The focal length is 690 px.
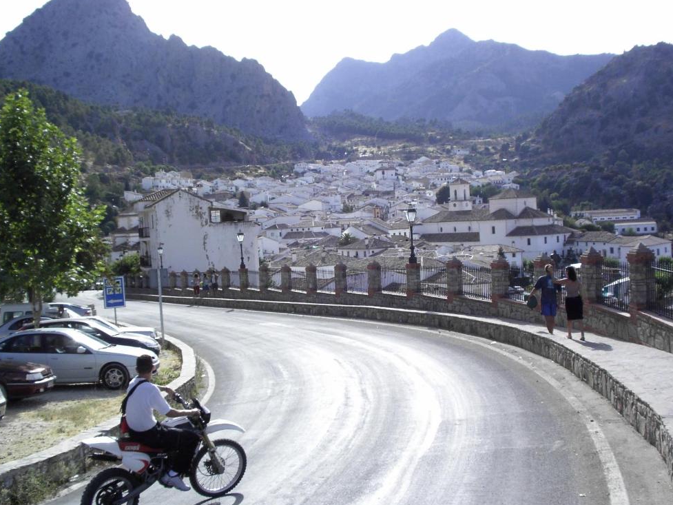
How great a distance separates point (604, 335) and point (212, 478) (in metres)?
10.7

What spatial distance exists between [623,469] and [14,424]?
9.07 metres

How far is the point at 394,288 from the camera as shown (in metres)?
26.5

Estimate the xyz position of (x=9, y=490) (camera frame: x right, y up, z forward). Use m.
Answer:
(-3.52, -2.57, 7.38)

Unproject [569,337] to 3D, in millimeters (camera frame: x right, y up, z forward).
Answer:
(4821, -1755, 14266)

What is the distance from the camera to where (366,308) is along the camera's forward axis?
85.3ft

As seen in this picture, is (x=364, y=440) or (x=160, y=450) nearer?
(x=160, y=450)

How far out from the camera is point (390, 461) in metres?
8.27

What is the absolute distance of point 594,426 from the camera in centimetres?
912

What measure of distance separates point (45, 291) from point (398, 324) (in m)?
11.6

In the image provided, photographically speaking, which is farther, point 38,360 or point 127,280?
point 127,280

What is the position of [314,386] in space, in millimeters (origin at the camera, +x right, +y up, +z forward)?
(-442, -2678, 13775)

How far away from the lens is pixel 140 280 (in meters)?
54.3

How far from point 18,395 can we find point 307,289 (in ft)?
65.2

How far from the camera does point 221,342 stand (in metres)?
22.3

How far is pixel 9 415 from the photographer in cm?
1184

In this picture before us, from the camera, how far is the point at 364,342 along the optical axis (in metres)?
19.7

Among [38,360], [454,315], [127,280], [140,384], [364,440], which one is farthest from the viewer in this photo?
[127,280]

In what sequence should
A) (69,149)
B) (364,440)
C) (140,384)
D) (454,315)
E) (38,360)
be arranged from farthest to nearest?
1. (454,315)
2. (69,149)
3. (38,360)
4. (364,440)
5. (140,384)

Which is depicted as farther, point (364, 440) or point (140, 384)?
point (364, 440)

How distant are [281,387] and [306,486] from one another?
6.46 meters

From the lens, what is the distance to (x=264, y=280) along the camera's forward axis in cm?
3542

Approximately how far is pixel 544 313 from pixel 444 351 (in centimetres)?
291
